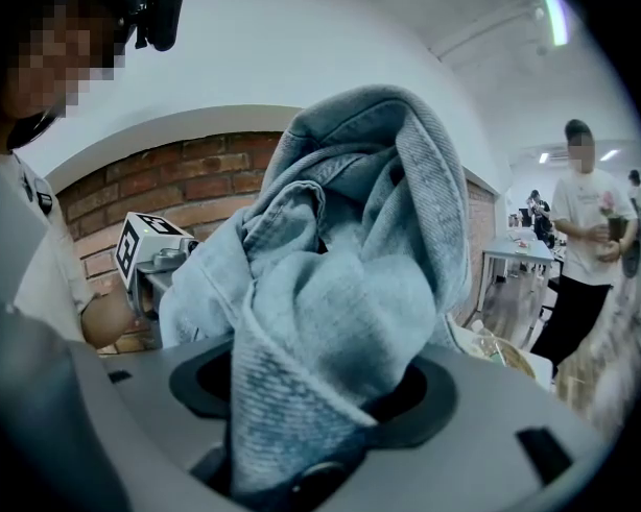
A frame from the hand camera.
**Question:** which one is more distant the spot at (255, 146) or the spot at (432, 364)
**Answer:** spot at (255, 146)

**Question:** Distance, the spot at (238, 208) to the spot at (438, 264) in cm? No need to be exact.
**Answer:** 40

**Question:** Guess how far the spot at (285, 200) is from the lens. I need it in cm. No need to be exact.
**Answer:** 10

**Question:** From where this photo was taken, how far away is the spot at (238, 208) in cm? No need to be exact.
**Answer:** 34

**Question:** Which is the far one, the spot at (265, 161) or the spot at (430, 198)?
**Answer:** spot at (265, 161)

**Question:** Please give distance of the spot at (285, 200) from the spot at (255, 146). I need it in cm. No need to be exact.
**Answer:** 37

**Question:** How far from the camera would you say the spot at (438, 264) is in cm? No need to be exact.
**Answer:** 7

